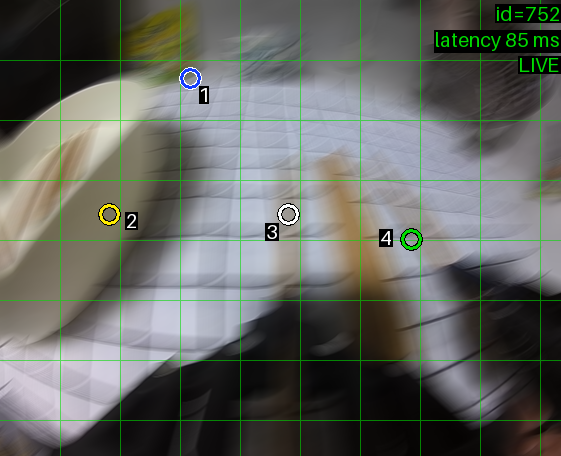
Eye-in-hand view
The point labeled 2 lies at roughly 0.10 meters from the camera.
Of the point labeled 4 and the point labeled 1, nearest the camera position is the point labeled 4.
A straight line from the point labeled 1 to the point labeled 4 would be 0.48 meters long.
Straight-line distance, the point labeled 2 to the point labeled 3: 0.12 meters.
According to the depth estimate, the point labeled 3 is 0.17 meters from the camera.
